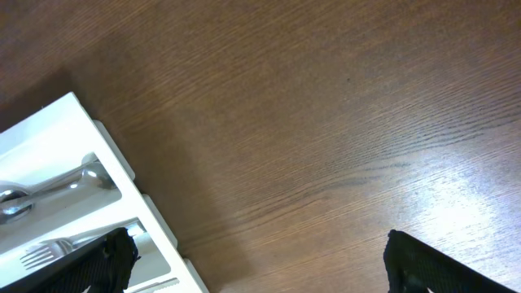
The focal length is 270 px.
the spoon at (89, 175) forward separation from the jaw tips along the gripper's axis: 8.8 inches
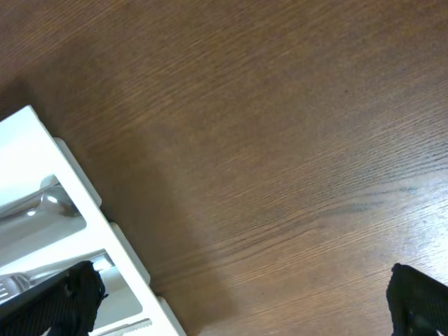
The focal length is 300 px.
the spoon at (51, 201) forward separation from the jaw tips along the gripper's axis: 8.8 inches
